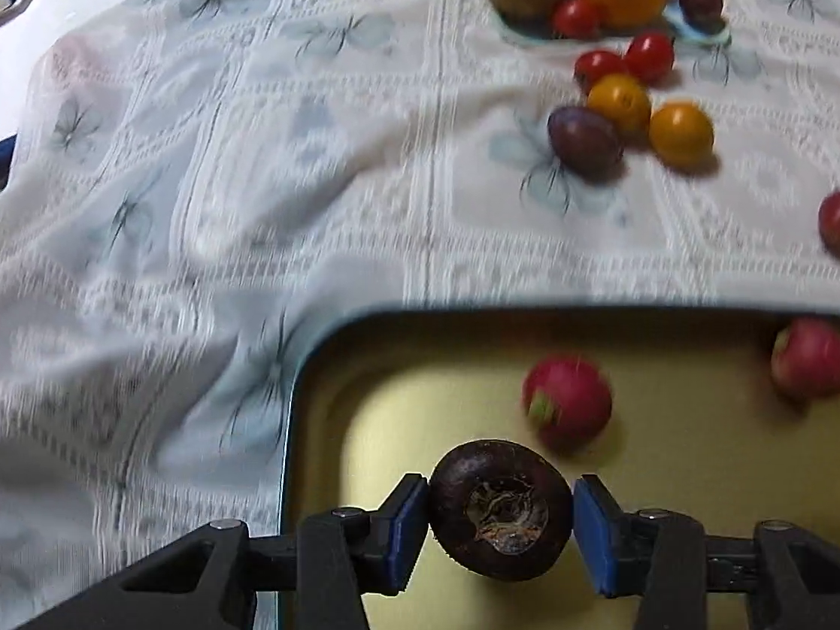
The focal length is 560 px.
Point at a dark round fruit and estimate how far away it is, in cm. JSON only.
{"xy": [500, 509], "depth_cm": 14.2}
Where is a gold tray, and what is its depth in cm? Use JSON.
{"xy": [701, 437], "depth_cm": 23.9}
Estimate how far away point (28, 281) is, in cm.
21.0
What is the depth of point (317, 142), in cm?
26.8
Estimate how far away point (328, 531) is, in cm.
9.3
